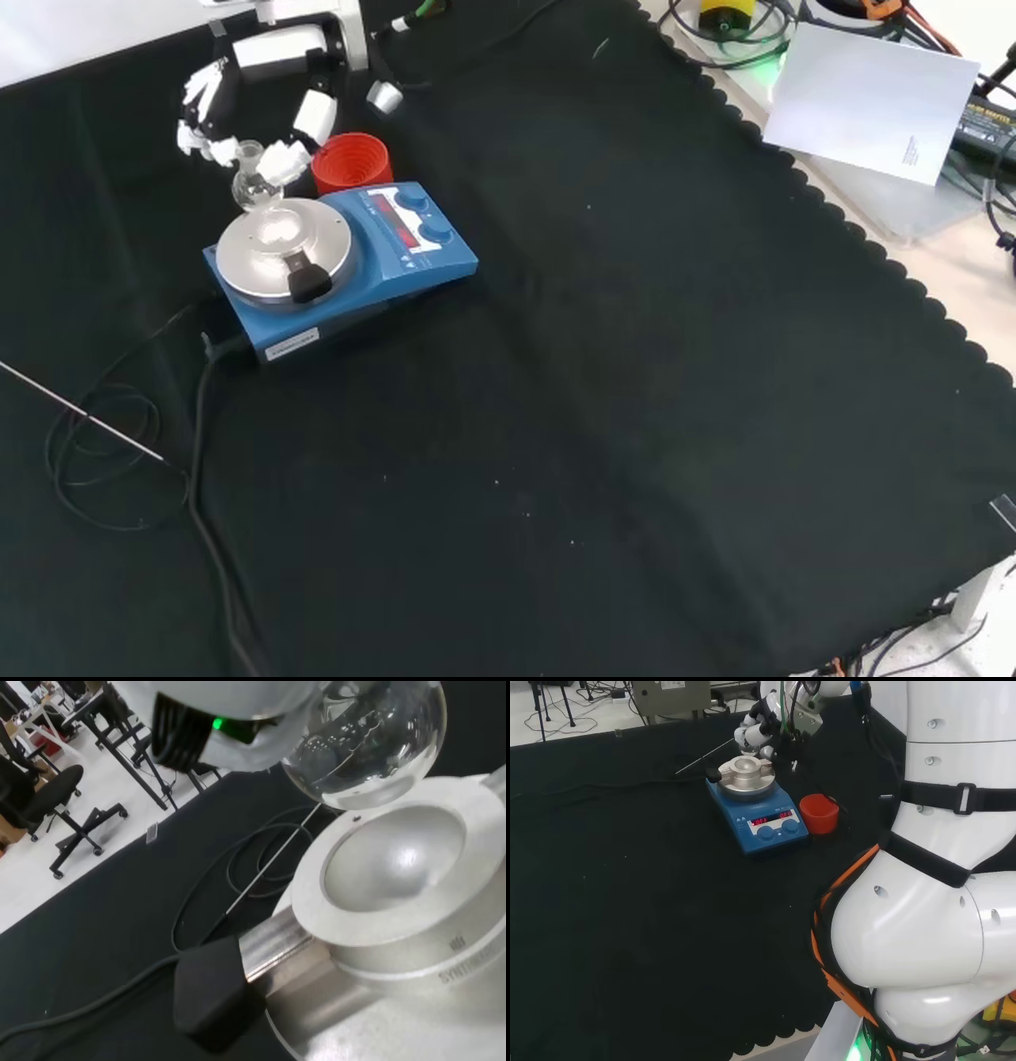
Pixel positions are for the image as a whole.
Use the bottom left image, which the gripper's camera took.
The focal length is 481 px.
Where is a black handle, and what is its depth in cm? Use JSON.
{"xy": [214, 993], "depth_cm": 17.7}
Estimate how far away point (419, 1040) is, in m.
0.146
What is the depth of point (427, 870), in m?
0.165
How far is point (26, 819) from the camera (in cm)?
313.0
